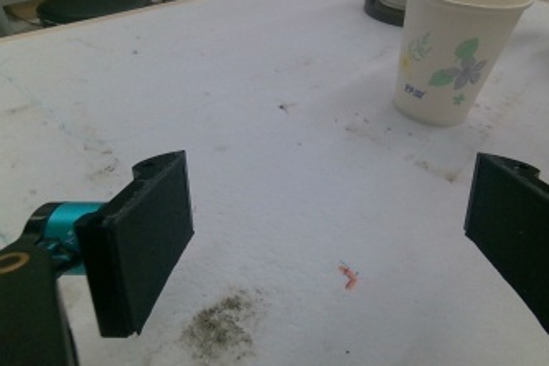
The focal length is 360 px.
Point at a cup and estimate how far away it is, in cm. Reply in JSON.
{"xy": [465, 9], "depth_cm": 19.0}
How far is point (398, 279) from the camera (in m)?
0.15
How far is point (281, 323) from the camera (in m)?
0.14
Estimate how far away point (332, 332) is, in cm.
13.4
